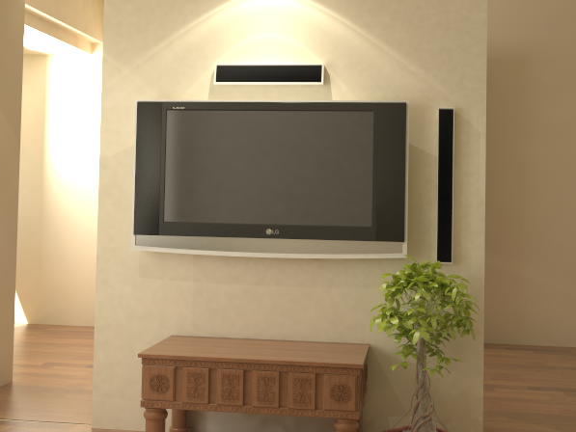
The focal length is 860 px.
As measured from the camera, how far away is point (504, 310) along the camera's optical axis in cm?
734

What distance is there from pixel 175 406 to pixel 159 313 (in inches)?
26.2

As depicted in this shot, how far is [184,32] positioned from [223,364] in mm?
1710

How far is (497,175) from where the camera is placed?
24.0 feet

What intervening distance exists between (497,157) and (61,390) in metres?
4.07

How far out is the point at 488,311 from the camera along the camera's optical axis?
7357mm

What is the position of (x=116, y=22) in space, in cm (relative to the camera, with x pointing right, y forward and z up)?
(-90, 443, 101)

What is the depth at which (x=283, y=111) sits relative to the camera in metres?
4.20

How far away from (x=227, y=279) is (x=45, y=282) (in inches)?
160

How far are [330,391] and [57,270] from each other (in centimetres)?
476

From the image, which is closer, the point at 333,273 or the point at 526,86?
the point at 333,273

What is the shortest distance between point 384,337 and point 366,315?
136mm

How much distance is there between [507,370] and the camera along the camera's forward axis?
20.3ft

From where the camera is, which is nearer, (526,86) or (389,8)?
(389,8)

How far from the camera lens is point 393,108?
4112 mm

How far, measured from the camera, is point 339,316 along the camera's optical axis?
4.29 m

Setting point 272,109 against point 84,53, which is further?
point 84,53

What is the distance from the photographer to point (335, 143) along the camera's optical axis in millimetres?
4158

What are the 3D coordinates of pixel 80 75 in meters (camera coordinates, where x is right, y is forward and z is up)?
(-1.92, 7.86, 1.30)

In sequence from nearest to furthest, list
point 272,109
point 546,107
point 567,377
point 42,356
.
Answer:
point 272,109 → point 567,377 → point 42,356 → point 546,107

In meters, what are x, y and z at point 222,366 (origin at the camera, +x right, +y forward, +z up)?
(-0.29, 3.84, -0.67)

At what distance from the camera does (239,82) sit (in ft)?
14.1

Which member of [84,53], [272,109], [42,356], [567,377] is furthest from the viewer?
[84,53]
